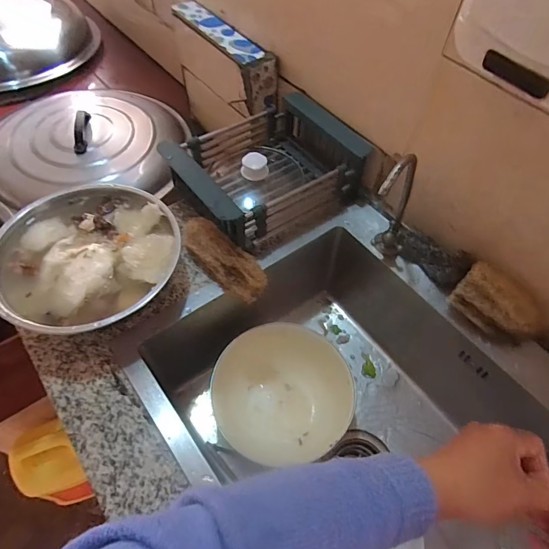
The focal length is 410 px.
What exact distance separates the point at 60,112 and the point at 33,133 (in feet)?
0.267

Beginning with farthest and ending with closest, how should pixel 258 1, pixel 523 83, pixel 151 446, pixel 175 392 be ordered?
1. pixel 258 1
2. pixel 175 392
3. pixel 151 446
4. pixel 523 83

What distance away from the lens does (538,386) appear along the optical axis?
49.8 cm

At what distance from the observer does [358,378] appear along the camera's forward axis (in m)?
0.670

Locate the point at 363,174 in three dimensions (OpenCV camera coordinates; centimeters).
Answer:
(13.5, -15.3, 61.9)

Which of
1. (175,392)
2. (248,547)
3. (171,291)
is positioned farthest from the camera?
(175,392)

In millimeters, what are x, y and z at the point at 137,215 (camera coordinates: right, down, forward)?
(-185, -80, 547)

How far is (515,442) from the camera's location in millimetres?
298

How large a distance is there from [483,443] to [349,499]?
0.123 m

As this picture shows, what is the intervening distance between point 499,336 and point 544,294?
0.075 m

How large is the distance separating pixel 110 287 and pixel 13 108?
64.8 centimetres

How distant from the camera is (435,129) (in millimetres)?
500

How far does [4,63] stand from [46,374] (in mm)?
864

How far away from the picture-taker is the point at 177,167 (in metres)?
0.554

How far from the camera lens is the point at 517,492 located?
0.279 metres

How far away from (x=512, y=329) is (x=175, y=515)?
45.4 cm

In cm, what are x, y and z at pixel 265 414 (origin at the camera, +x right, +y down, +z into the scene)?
(-1.4, 21.6, 62.5)

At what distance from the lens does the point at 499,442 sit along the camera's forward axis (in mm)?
294

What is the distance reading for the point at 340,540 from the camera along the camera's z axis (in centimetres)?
23.0

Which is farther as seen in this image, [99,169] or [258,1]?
[258,1]

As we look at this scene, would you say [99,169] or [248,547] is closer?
[248,547]

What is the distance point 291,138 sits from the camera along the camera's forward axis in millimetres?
689
